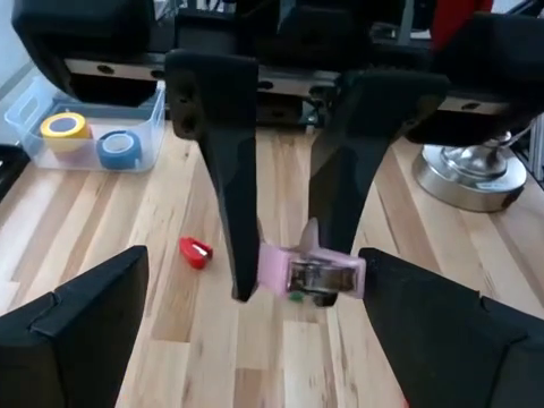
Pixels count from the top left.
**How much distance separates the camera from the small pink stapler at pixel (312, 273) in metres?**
0.096

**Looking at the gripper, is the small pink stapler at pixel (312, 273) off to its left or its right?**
right

